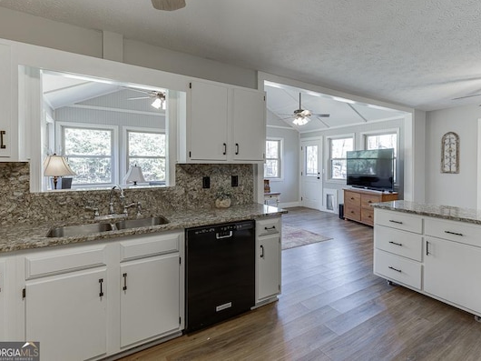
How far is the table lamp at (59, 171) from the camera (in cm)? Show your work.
Endpoints: (53, 153), (71, 176)
Physical size ≈ 25.8 cm
Apparent size = √((71 - 53)² + (176 - 153)²) = 29 px
Focal length ≈ 270 px
Distance = focal length × physical size / apparent size = 270 × 25.8 / 29 = 240.2 cm
